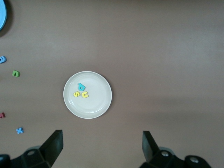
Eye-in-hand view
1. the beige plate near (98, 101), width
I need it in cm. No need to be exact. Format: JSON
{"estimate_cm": 20}
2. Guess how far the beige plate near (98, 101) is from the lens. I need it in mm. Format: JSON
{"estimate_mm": 572}
